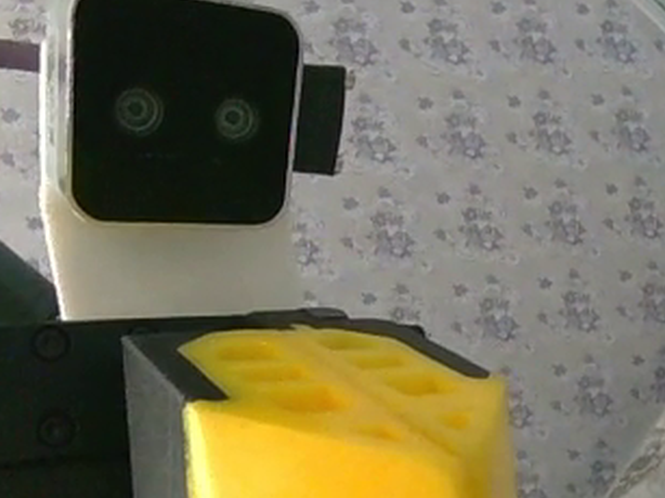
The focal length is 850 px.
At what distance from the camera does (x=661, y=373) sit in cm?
82.1

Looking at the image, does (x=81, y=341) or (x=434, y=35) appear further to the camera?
(x=434, y=35)

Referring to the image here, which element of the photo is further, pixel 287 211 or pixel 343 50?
pixel 343 50

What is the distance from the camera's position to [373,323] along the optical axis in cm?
16.0

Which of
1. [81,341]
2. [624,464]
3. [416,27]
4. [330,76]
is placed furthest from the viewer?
[416,27]

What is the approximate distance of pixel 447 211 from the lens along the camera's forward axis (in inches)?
31.11

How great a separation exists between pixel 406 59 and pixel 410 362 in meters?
0.681

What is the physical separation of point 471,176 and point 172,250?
25.21 inches

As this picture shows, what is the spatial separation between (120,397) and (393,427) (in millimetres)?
71

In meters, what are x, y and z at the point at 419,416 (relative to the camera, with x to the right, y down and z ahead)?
(0.011, 0.022, 0.108)

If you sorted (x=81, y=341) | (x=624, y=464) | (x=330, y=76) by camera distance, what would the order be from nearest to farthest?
(x=81, y=341) < (x=330, y=76) < (x=624, y=464)

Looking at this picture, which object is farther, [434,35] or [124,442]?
[434,35]

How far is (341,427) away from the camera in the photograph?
105mm

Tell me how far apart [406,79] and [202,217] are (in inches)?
25.13

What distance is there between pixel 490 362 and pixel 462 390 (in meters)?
0.688

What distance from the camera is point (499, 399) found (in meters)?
0.119

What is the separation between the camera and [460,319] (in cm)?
78.9

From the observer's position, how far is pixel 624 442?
2.667 ft

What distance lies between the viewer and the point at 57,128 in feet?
0.537

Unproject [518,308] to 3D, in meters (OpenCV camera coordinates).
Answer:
(0.179, 0.057, 0.799)

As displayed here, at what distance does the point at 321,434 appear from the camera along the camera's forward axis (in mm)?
103

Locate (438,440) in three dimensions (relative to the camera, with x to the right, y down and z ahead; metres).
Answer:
(0.013, 0.023, 0.101)
